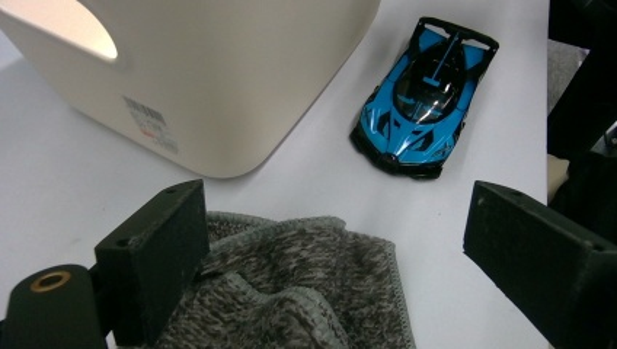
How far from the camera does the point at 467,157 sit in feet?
0.76

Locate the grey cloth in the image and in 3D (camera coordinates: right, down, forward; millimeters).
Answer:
(291, 291), at (-7, 49, 133)

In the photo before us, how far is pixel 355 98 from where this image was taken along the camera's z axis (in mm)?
258

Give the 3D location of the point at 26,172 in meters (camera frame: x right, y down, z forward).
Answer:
(-0.181, -0.002, 0.202)

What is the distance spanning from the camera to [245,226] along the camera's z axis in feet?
0.54

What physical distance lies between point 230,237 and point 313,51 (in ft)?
0.39

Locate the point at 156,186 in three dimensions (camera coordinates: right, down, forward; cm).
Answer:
(-9.8, 0.8, 20.2)

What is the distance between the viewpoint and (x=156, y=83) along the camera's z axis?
0.13 metres

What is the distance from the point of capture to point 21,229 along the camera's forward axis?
0.18m

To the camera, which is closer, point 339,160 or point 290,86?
point 290,86

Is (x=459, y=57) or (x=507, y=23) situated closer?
(x=459, y=57)

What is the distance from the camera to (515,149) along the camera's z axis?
9.38 inches

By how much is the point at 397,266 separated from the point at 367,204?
0.158ft

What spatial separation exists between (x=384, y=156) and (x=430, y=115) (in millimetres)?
45

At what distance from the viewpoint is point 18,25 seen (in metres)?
0.15

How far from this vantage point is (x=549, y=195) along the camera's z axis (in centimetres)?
32.4

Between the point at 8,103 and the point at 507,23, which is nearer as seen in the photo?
the point at 8,103

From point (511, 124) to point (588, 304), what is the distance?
22.6 cm
